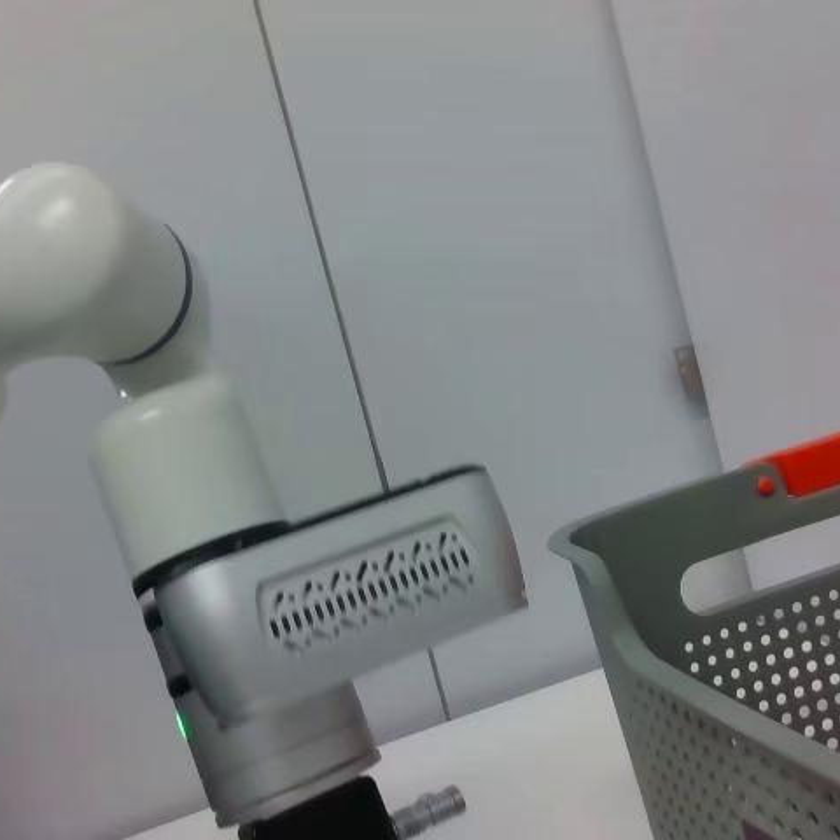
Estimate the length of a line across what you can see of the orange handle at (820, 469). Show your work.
True span ≈ 2.4 cm
Edges: (812, 441), (826, 488)
Span in pixels = √((826 - 812)² + (488 - 441)²) = 49 px
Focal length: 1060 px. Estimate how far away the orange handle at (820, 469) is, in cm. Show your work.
Distance from the camera = focal length · true span / span in pixels = 1060 · 2.4 / 49 = 51.9 cm
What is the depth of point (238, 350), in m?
0.795
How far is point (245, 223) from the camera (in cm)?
78.2
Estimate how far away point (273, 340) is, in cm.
79.7
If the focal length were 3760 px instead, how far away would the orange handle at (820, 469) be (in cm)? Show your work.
Distance from the camera = focal length · true span / span in pixels = 3760 · 2.4 / 49 = 184.2 cm
